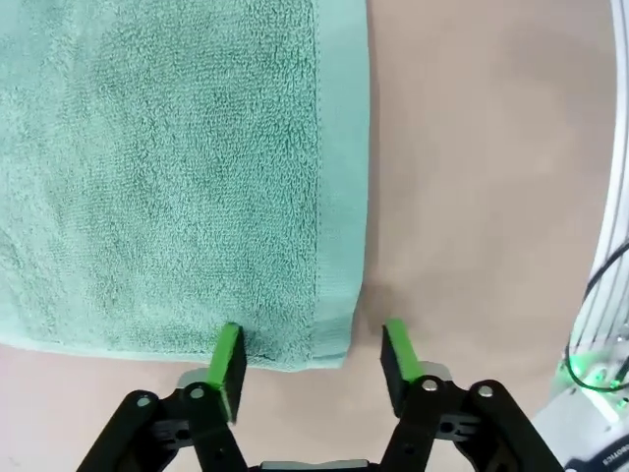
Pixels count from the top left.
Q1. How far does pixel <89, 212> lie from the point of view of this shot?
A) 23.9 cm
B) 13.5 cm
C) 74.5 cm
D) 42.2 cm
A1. B

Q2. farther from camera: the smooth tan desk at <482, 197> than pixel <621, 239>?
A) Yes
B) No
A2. B

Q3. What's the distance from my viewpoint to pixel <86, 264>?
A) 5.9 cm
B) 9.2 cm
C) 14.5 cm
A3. C

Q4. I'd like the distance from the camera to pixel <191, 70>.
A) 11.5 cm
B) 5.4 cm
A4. A

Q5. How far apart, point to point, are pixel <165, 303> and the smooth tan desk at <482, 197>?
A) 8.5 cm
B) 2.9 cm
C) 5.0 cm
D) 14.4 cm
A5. D

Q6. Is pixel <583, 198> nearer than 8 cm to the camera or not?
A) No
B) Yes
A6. A

